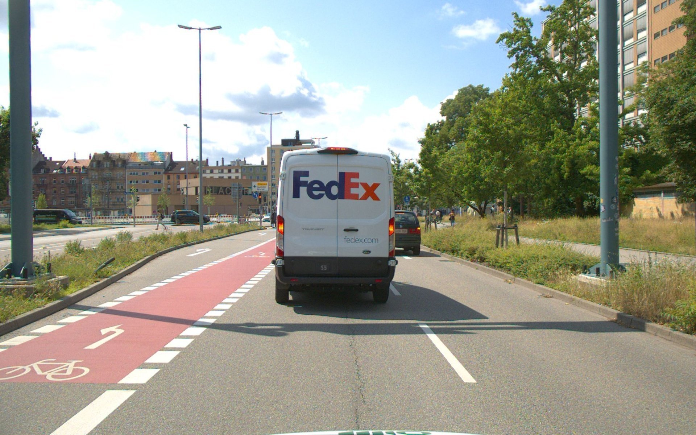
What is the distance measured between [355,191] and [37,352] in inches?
192

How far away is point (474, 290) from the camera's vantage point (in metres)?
12.0

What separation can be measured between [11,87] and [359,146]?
5943 mm

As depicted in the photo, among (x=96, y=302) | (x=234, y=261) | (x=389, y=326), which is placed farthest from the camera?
(x=234, y=261)

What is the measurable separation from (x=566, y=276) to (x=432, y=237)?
14.9 metres

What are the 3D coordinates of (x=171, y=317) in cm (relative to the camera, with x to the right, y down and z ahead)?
(-273, 147, 877)

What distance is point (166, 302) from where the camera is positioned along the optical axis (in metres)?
9.98

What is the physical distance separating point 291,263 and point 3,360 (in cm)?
412

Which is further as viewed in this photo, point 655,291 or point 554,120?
point 554,120

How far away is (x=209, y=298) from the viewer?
10614 mm

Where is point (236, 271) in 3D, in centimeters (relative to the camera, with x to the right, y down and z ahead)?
(-315, 146, 1568)

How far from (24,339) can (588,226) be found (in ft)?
82.3

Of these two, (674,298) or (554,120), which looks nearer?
(674,298)

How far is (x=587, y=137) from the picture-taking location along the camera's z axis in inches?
1402

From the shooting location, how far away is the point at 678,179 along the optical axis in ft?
87.6

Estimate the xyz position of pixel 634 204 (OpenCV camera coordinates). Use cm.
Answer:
(2280, -75, 4746)

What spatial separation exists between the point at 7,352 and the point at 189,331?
6.74 feet

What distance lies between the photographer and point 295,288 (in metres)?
10.0

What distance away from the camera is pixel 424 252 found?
24544 mm

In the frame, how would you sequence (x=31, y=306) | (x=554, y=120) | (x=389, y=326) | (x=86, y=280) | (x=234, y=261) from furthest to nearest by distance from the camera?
(x=554, y=120), (x=234, y=261), (x=86, y=280), (x=31, y=306), (x=389, y=326)

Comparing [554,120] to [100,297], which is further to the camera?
[554,120]

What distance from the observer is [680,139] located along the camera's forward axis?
2493 cm

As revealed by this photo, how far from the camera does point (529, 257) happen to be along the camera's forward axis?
558 inches
